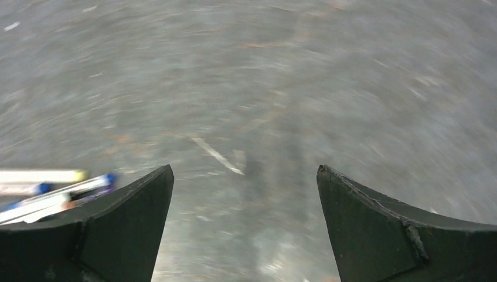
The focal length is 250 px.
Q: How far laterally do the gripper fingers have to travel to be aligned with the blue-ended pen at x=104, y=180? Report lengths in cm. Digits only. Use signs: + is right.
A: -14.3
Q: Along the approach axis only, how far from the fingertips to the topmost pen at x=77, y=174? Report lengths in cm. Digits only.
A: 5.6
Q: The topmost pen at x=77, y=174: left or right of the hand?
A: left
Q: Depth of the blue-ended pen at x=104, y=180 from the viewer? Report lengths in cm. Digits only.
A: 25.5
